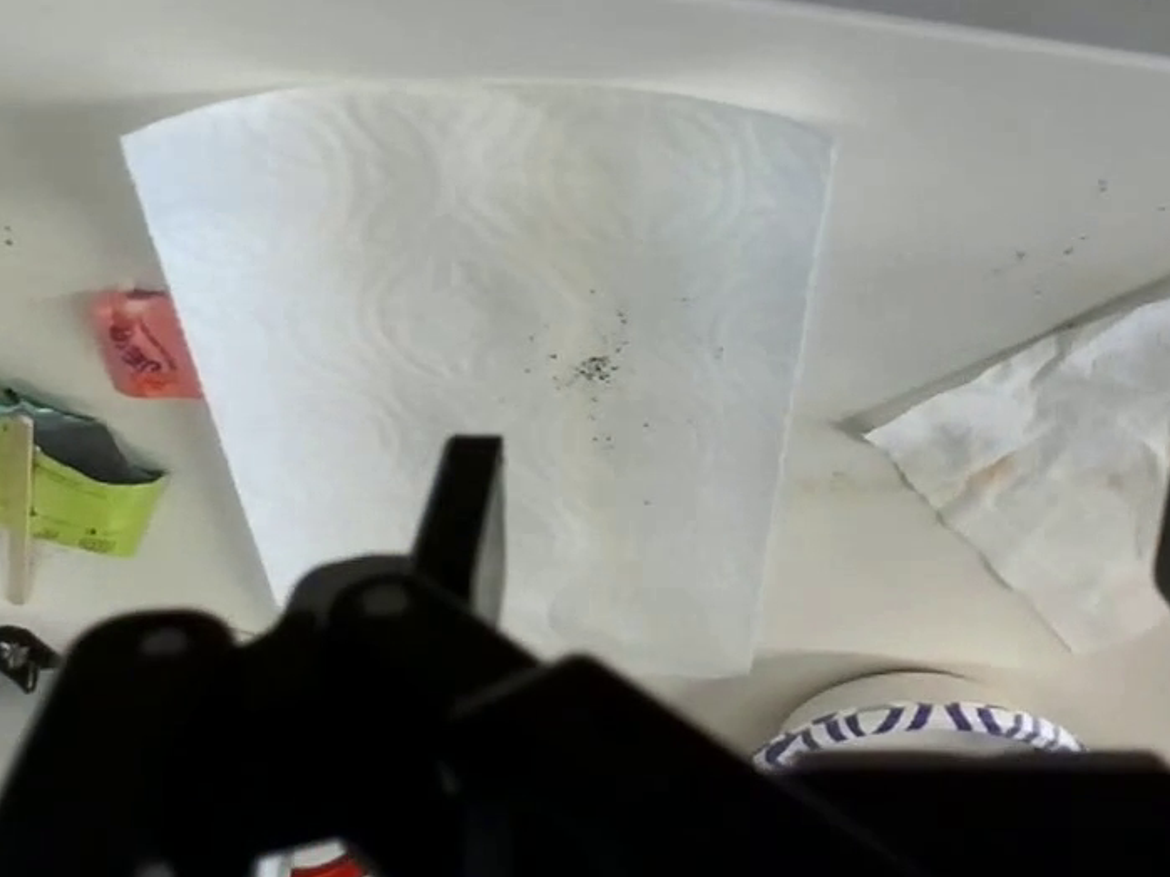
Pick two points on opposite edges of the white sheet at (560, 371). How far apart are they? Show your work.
True size ≈ 17.9 cm
Edge pixels: (176, 306), (796, 412)
Apparent size = √((796 − 176)² + (412 − 306)²) = 629 px
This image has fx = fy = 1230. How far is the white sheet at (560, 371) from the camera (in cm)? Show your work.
Distance from the camera = focal length × true size / apparent size = 1230 × 17.9 / 629 = 35.0 cm
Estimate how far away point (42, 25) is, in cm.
29.0
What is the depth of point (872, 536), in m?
0.435
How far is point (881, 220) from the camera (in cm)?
33.4
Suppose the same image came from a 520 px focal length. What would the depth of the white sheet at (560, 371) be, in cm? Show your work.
Distance from the camera = focal length × true size / apparent size = 520 × 17.9 / 629 = 14.8 cm
